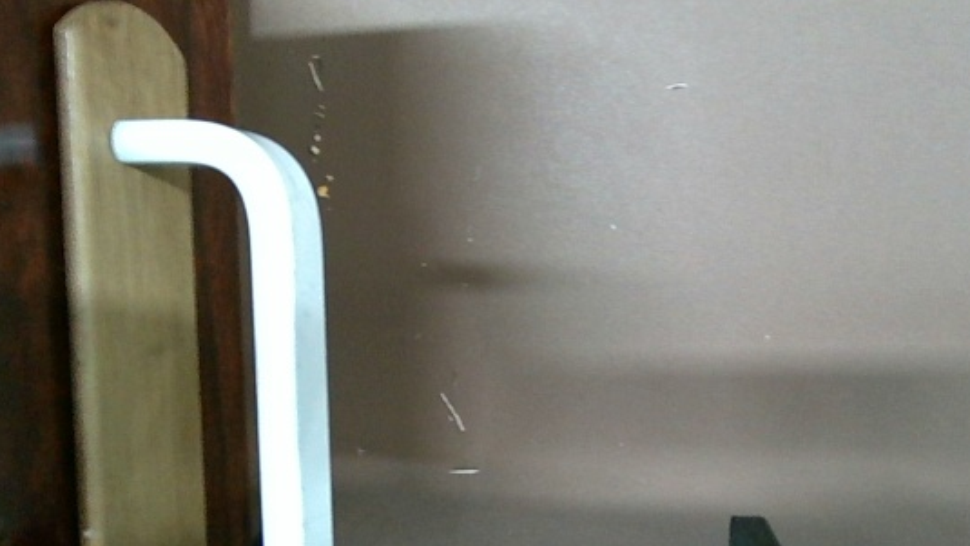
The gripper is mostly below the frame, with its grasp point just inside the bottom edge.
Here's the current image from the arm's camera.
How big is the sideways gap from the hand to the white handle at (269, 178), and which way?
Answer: Left 1.5 in.
